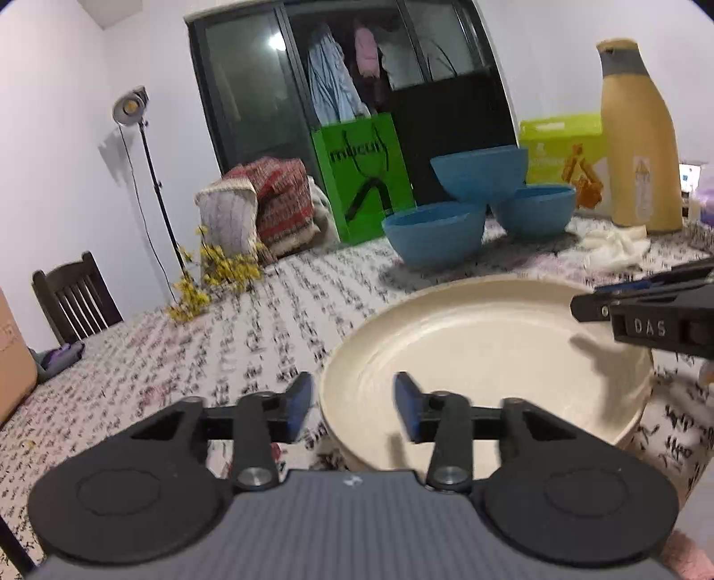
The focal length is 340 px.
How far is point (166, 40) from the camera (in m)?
1.460
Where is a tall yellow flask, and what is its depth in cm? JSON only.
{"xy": [630, 180], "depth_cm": 36.4}
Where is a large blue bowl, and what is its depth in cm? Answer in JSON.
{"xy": [437, 234], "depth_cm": 40.2}
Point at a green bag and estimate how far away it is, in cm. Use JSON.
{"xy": [368, 184], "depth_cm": 71.2}
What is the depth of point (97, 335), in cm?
67.2
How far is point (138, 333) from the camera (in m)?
0.574
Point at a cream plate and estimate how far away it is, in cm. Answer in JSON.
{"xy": [489, 339], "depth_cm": 23.0}
